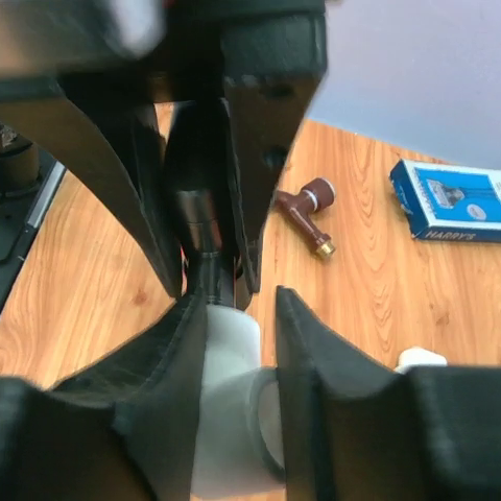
The arm's lateral step to align the jaws with the brown faucet is 9.4 cm to the right.
The axial distance from the jaws to the brown faucet is 31.0 cm.
